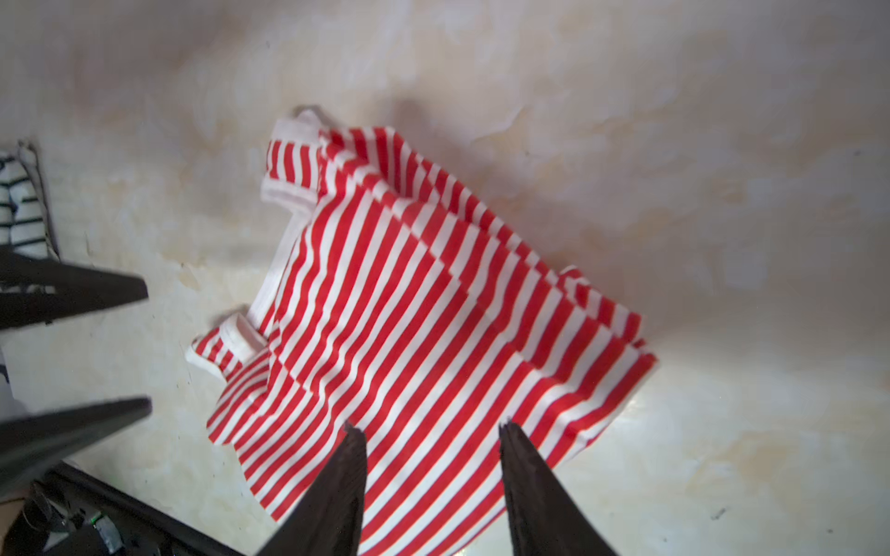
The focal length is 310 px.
I need the approach-axis distance from the fingertips to the striped cloth at column 434, row 313.
A. 93 millimetres
B. 57 millimetres
B
The striped cloth at column 434, row 313: lateral and vertical shift needed to align the TCP?
2 millimetres to the right, 5 millimetres up
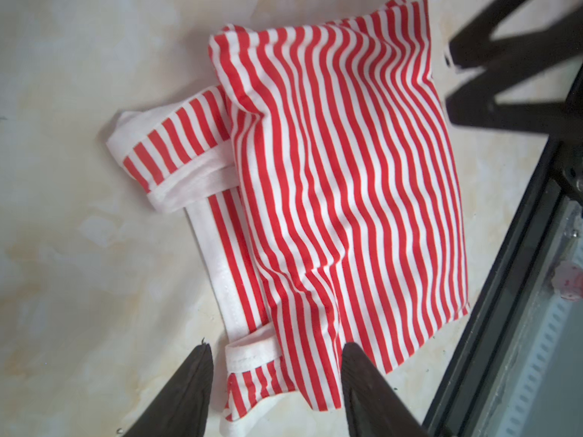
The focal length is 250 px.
I need the approach-axis distance from the fingertips to the strap at column 252, row 354.
A. 29 millimetres
B. 48 millimetres
C. 130 millimetres
D. 79 millimetres
B
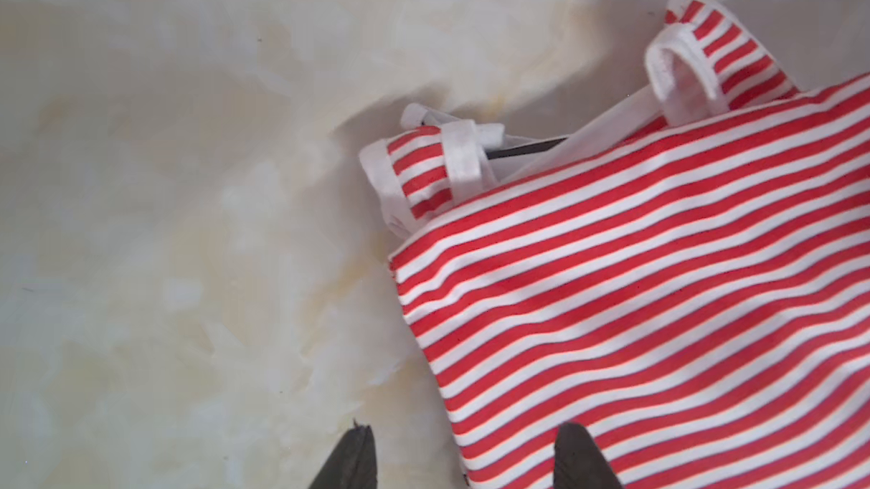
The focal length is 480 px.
I need the approach-axis distance from the fingertips to the loose pale straps at column 683, row 82.
A. 142 millimetres
B. 259 millimetres
A
